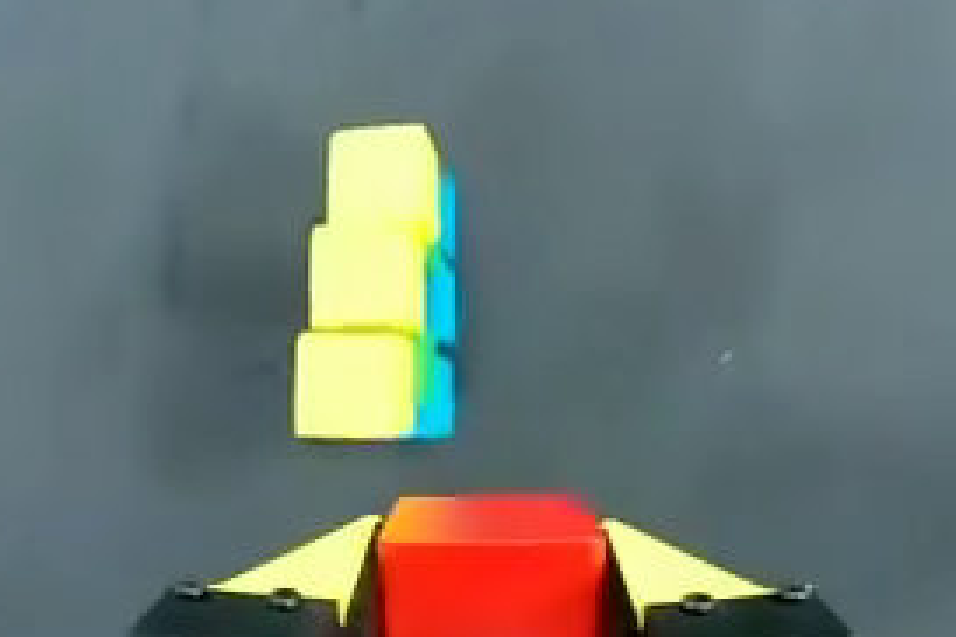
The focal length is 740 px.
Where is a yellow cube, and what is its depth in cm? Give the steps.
Position in the image: (351, 376)
Opposite edges: (295, 386), (414, 386)
Span in the image = 414 - 295 = 119 px
Physical span ~ 3.6 cm
Distance = focal length * physical span / span in the image = 740 * 3.6 / 119 = 22.4 cm
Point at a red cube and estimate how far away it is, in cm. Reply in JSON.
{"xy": [492, 582], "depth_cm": 8.8}
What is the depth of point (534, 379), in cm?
29.5
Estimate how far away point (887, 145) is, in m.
0.305
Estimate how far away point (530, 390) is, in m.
0.294
